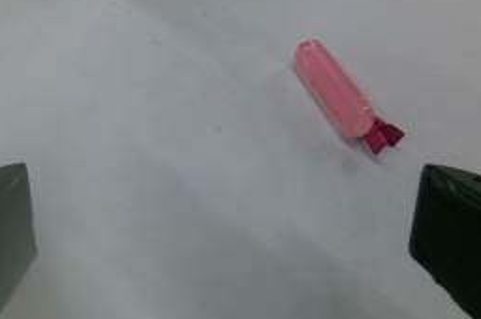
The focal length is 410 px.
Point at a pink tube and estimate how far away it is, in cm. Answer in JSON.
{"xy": [335, 91], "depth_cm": 15.2}
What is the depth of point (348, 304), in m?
0.13
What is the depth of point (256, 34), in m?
0.18
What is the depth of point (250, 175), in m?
0.15
